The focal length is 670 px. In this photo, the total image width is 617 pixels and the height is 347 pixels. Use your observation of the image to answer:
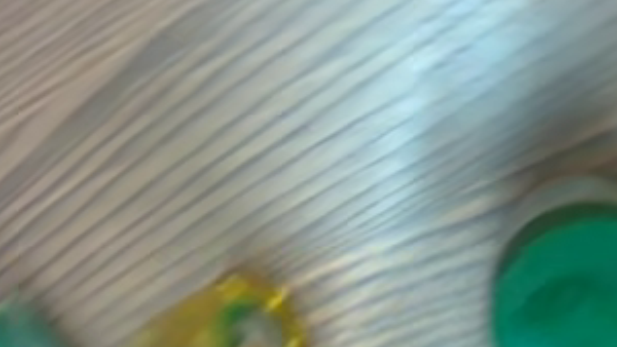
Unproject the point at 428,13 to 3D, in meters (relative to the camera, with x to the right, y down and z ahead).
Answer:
(0.048, -0.063, 0.263)

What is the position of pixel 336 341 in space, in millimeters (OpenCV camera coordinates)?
(13, 75, 294)

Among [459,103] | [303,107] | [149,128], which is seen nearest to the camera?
[459,103]

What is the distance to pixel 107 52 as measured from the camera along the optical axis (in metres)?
0.308

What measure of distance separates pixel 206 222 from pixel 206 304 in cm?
4.1

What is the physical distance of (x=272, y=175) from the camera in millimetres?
292

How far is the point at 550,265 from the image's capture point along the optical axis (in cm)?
18.0

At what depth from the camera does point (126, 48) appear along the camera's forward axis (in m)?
0.305

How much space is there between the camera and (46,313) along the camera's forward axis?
0.337 metres

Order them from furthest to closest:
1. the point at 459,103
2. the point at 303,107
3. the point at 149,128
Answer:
the point at 149,128 → the point at 303,107 → the point at 459,103

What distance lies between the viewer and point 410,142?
0.272m

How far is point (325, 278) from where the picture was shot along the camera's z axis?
0.291 m

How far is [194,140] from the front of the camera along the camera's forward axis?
301mm

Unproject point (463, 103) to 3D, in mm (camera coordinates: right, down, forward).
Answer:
(63, -28, 263)

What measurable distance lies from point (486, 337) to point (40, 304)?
0.699 feet

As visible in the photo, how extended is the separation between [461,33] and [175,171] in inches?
5.41

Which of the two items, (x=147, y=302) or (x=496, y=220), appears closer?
(x=496, y=220)

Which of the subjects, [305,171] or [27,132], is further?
[27,132]

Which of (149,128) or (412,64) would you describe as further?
(149,128)

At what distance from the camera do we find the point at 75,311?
33.2 centimetres

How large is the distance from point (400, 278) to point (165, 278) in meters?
0.109

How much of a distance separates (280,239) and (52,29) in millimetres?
136

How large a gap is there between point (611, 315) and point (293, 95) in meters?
0.159
